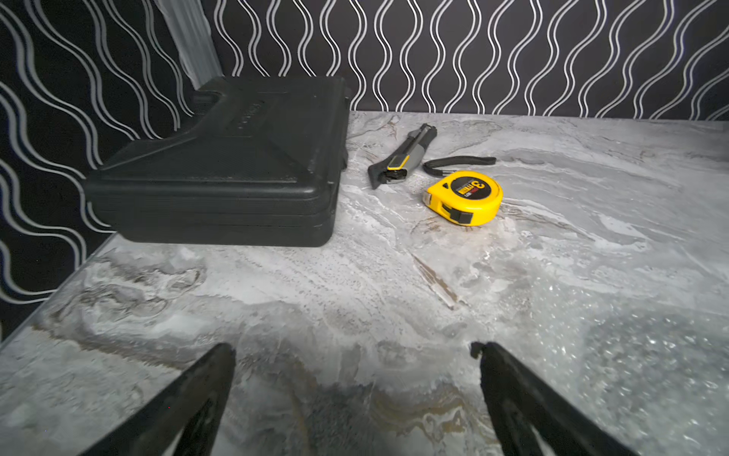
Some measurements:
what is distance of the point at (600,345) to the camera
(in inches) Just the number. 6.5
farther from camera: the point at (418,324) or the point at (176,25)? point at (176,25)
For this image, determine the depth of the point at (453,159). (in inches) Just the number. 12.1
